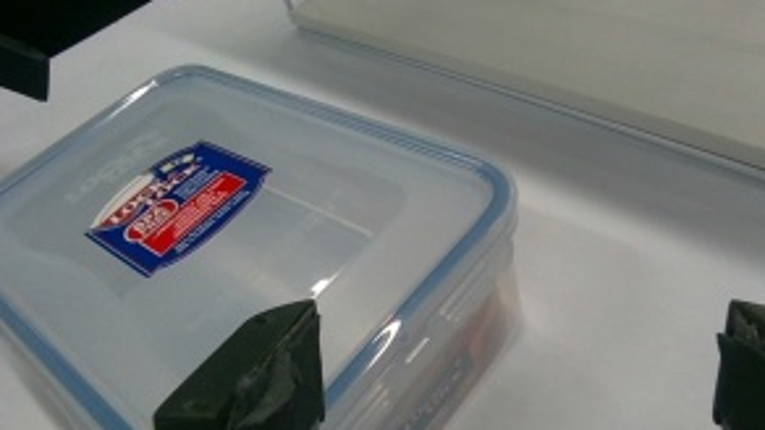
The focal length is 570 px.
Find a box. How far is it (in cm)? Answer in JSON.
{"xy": [231, 253], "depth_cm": 16.3}
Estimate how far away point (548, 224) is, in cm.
24.6
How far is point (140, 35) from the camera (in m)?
0.433
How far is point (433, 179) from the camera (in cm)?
16.7
